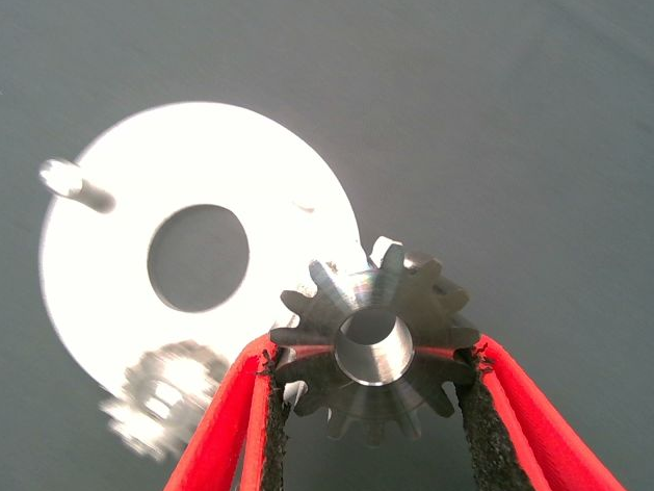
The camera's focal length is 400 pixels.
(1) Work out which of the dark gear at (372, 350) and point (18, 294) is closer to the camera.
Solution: the dark gear at (372, 350)
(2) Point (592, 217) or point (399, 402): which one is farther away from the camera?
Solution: point (592, 217)
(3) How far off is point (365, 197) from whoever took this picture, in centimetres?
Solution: 17.9 cm
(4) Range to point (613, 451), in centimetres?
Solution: 16.6 cm
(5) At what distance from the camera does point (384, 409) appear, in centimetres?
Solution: 7.9 cm
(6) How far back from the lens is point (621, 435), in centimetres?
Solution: 16.7 cm
